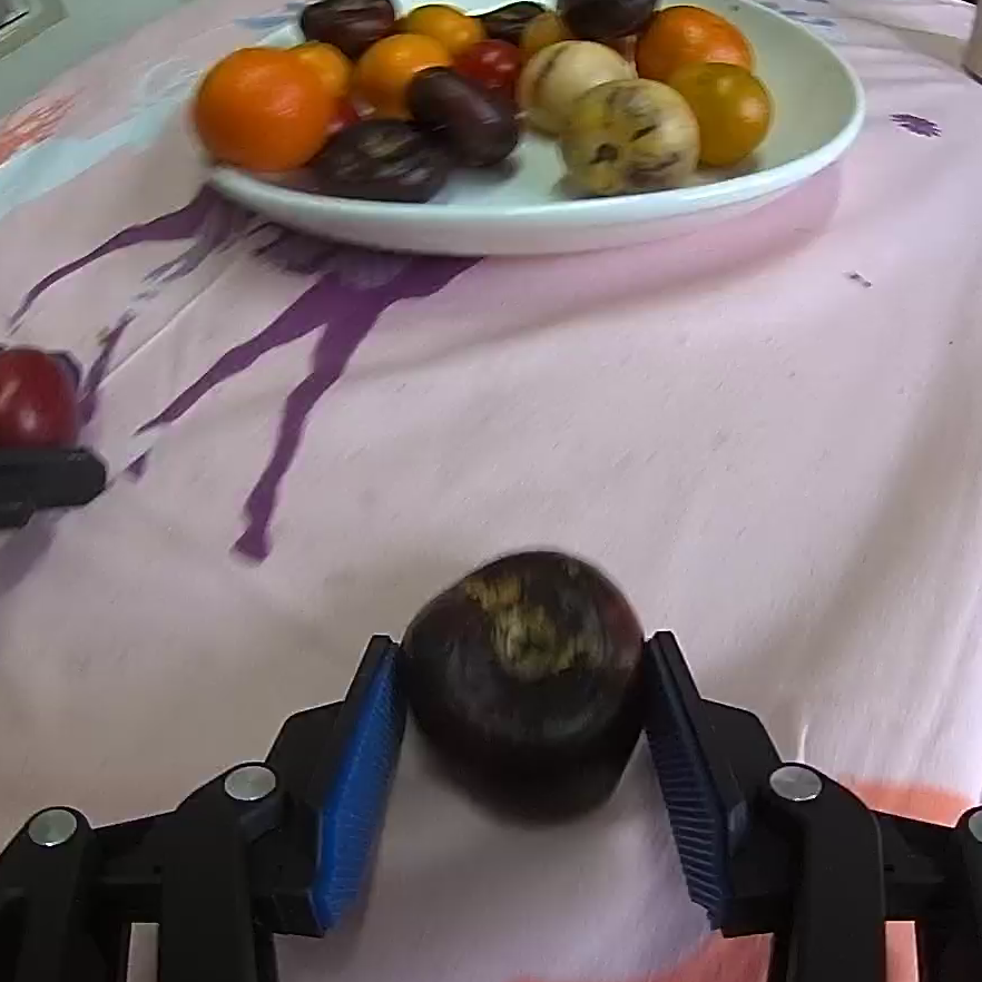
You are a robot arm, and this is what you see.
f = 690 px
Is the dark purple fruit near (x=521, y=685) supposed to come closer to the camera or go farther from the camera to get to the white plate near (x=540, y=217)? Format: JSON Answer: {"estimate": "farther"}
In the picture, is the red fruit near (x=15, y=403) further left or further right than the white plate near (x=540, y=217)? Format: JSON Answer: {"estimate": "left"}
Is the dark purple fruit near (x=521, y=685) narrow enough for the fingers, given they open to 0.7 in? Format: JSON Answer: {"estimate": false}
